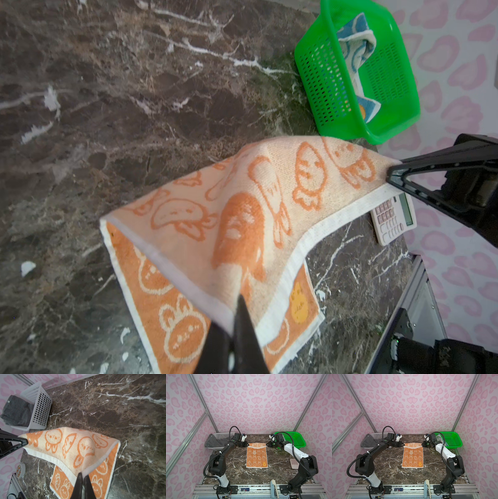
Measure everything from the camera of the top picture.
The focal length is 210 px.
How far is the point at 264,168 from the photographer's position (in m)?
0.158

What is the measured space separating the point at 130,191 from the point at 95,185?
32 mm

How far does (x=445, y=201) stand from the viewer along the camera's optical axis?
21.5 cm

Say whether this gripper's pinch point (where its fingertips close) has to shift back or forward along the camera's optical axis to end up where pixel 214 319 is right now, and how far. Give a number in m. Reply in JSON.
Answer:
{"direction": "back", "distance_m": 0.017}

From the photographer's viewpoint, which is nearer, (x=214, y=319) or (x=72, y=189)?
(x=214, y=319)

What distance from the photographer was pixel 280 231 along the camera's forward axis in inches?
5.61

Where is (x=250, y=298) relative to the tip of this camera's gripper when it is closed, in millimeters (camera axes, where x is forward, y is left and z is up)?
(10, -10, -1)

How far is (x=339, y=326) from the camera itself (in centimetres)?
40.2

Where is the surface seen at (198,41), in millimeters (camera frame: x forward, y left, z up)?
(299, 76, 199)

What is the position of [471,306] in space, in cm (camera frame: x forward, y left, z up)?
(66.0, -62.7, -31.8)

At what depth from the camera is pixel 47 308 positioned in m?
0.162

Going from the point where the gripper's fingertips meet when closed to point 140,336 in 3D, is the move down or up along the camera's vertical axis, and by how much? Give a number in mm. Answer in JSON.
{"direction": "down", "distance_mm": 90}

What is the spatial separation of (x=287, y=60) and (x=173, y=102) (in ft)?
0.904

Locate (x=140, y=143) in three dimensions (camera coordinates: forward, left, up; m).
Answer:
(0.228, 0.125, 0.046)

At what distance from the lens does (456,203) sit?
0.213m

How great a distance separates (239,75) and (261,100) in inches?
2.08

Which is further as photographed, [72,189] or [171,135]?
[171,135]

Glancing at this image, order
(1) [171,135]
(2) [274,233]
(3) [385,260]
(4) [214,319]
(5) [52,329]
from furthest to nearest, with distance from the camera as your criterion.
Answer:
(3) [385,260], (1) [171,135], (5) [52,329], (2) [274,233], (4) [214,319]

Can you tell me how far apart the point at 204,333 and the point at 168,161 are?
0.193m

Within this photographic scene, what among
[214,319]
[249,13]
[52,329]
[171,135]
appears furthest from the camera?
[249,13]

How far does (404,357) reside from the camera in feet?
1.520

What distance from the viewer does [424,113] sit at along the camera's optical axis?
60.0 cm

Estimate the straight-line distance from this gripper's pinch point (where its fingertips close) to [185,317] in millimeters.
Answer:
174

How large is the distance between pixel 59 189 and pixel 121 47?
0.164m

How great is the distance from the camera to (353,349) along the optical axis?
0.420 metres

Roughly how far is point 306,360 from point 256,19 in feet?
1.805
